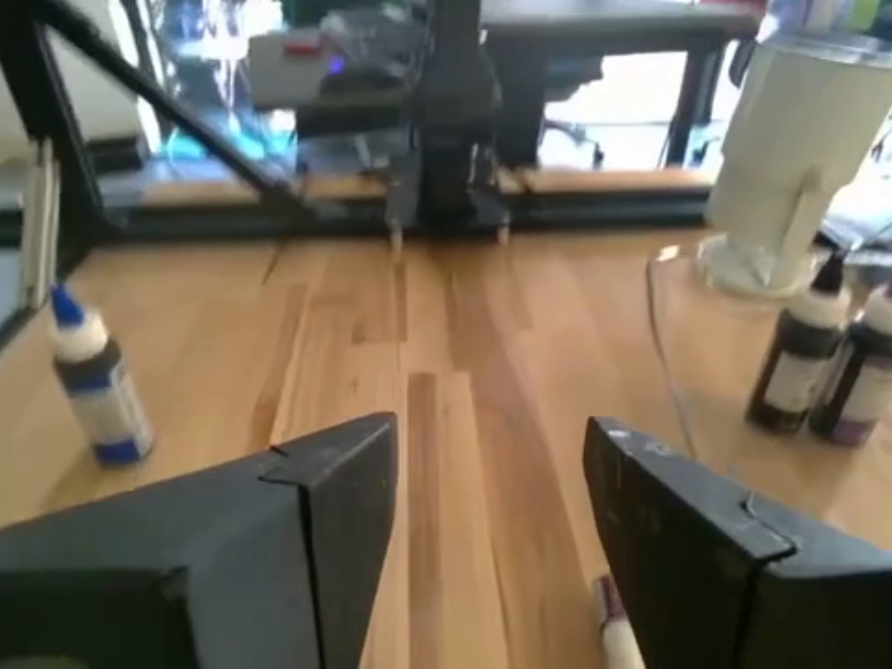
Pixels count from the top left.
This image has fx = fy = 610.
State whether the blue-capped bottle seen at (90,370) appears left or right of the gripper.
left
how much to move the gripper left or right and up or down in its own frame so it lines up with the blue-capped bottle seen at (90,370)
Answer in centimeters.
20.2 to the left / 7.6 down
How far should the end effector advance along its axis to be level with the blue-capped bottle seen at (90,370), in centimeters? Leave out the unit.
20.2
